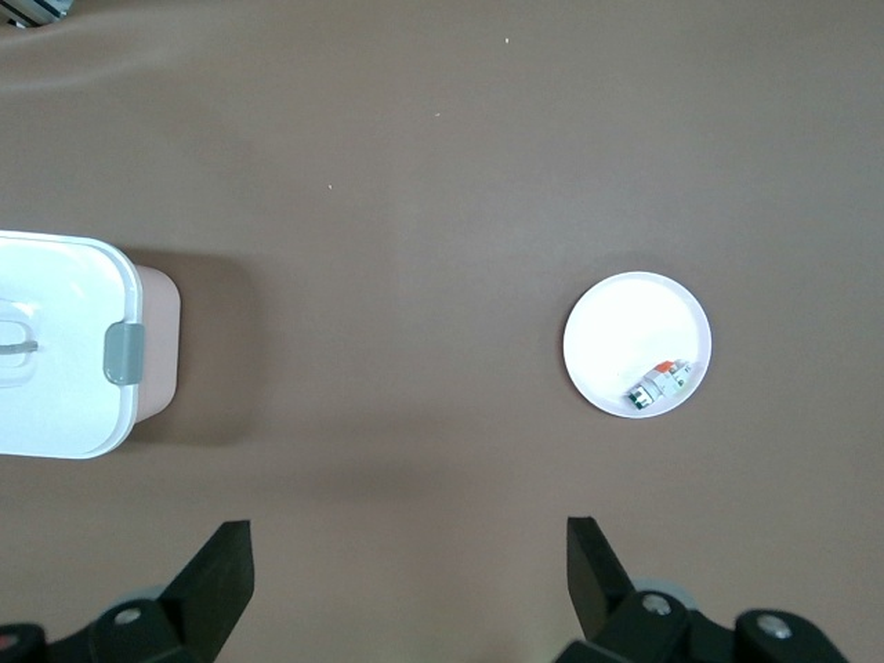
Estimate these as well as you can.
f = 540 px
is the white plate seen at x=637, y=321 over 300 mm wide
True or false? false
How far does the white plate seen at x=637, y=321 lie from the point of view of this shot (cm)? 68.3 cm
